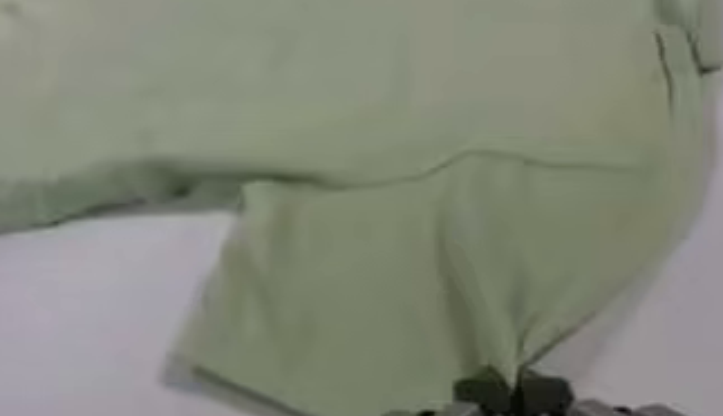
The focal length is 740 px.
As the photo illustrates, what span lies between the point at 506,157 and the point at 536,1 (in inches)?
7.81

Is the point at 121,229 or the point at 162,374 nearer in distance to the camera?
the point at 162,374

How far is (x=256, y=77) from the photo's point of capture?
465 mm

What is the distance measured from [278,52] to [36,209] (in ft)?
0.591

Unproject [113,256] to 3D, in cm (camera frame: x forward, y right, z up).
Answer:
(34.9, -10.6, -2.2)

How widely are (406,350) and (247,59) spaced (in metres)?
0.280

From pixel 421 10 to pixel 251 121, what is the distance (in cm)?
16.4

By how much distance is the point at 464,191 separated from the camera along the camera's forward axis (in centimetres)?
32.2

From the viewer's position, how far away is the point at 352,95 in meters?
0.424

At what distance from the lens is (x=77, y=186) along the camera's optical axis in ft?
1.248

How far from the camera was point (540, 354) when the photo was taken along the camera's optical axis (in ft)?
0.834

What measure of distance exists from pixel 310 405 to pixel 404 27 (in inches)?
11.98

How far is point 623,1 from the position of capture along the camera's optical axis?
472 mm

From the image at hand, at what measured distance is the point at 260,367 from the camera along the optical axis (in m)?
0.270

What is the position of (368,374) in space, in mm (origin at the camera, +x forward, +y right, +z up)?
(259, 3, -58)

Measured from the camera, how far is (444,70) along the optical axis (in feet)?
1.416

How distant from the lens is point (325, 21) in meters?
0.523

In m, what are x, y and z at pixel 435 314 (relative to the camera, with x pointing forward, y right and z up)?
(0.275, 0.028, -0.039)

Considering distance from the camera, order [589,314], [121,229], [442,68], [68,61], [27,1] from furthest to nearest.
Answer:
[27,1]
[68,61]
[442,68]
[121,229]
[589,314]

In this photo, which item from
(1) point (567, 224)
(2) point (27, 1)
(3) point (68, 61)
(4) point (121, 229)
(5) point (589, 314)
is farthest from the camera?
(2) point (27, 1)

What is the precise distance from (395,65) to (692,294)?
0.246 metres

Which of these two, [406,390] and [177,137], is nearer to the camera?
[406,390]
